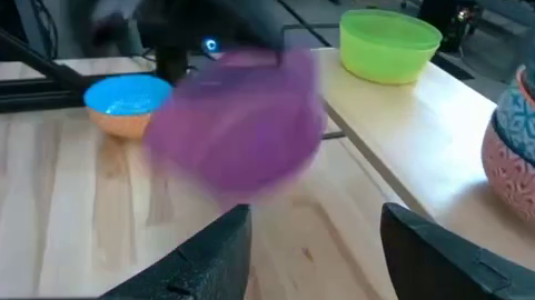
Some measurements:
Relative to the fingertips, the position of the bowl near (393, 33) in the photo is higher.
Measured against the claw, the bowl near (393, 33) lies right.
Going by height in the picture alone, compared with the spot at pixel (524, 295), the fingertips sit higher.
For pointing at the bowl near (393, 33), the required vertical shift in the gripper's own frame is up.
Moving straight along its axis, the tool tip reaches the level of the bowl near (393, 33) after 39.8 centimeters.
